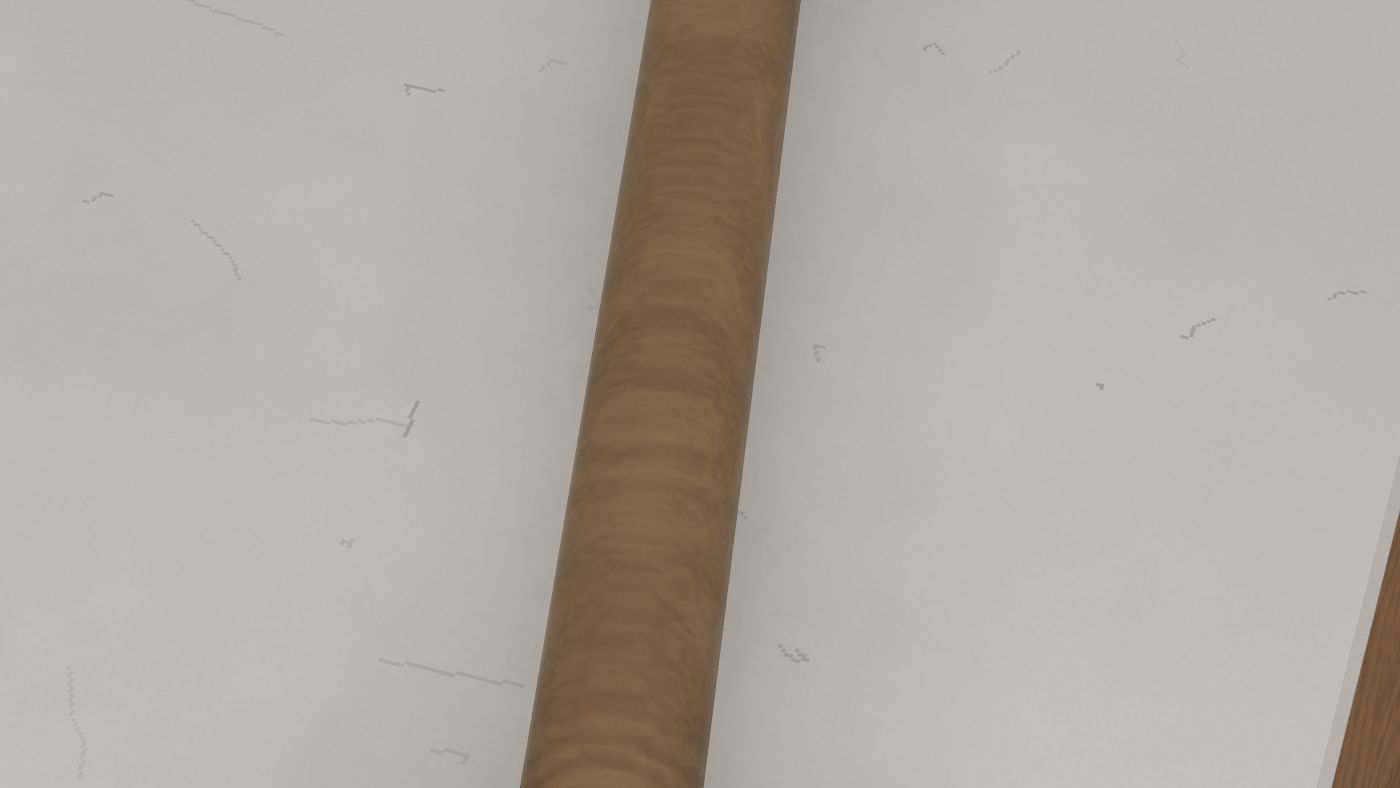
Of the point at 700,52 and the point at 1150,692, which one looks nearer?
the point at 1150,692

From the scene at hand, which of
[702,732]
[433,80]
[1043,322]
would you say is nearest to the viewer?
[702,732]

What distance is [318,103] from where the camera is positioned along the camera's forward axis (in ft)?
1.94

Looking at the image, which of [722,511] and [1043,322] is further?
[1043,322]

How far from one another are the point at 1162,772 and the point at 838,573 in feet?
0.19

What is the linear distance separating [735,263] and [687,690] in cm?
8.1

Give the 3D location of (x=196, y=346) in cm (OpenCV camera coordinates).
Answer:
(-7.9, -0.7, 55.4)

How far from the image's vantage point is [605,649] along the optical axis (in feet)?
1.58

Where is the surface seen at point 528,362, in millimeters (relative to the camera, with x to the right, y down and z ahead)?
(-27, -5, 552)

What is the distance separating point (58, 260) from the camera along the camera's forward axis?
0.57m

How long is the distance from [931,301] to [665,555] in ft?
0.29

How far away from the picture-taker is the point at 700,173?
0.55 m

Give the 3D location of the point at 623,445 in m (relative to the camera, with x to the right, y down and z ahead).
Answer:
(-0.011, 0.007, 0.508)

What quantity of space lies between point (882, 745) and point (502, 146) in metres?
0.14

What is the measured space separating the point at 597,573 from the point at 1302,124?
0.17m

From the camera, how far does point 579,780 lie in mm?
468

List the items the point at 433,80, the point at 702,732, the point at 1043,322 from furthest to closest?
the point at 433,80, the point at 1043,322, the point at 702,732

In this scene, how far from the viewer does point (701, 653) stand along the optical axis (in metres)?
0.49

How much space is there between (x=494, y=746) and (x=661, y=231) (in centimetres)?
8.6

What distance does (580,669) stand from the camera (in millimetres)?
482

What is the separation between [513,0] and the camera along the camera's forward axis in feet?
2.00

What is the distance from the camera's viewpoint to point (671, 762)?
473 millimetres
